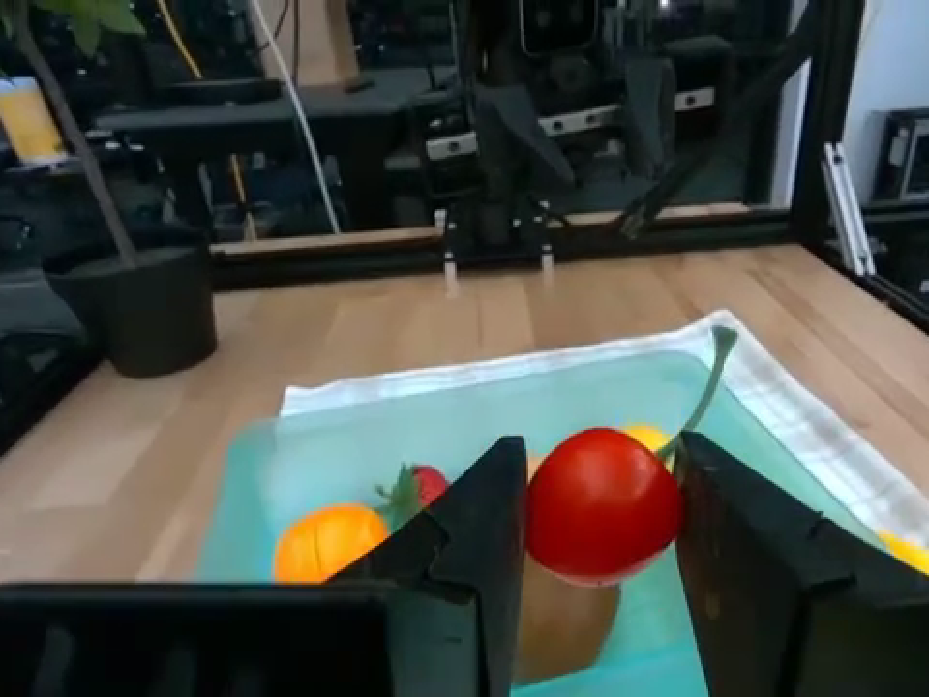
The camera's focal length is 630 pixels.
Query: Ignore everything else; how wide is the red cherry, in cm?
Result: I'd say 2.5 cm.
